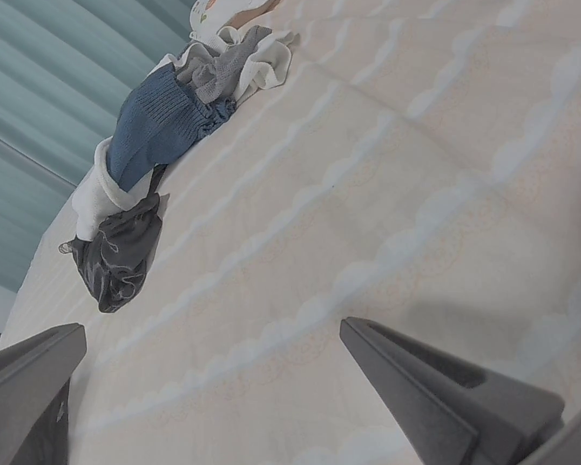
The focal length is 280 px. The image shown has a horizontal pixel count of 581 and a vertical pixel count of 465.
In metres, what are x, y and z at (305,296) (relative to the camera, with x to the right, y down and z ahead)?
(0.010, 0.039, 0.178)

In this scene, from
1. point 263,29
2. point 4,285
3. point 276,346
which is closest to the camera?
point 276,346

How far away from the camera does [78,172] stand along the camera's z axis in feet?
4.69

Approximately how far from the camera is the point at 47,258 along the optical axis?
2.813 feet

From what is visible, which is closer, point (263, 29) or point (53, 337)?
point (53, 337)

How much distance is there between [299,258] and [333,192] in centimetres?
5.1

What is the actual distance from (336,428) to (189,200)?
0.28 meters

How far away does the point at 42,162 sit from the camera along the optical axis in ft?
4.19

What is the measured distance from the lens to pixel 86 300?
0.40 m

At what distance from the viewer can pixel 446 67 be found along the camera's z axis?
17.7 centimetres

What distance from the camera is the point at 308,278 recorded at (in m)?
0.18

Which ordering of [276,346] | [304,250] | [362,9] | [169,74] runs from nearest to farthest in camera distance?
[276,346] < [304,250] < [362,9] < [169,74]

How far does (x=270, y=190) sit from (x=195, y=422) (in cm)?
19.1

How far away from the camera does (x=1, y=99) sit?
90.5 cm

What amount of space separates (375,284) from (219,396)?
4.86 inches

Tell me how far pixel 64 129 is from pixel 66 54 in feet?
1.52

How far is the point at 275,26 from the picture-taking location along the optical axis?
395mm

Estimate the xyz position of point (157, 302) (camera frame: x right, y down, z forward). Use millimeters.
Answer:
(-135, 78, 270)

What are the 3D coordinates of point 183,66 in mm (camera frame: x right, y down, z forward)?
(-146, -244, 344)

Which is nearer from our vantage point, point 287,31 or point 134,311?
point 134,311

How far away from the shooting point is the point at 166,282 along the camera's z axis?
0.910 feet

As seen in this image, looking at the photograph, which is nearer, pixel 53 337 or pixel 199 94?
pixel 53 337

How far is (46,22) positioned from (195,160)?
1.48 m
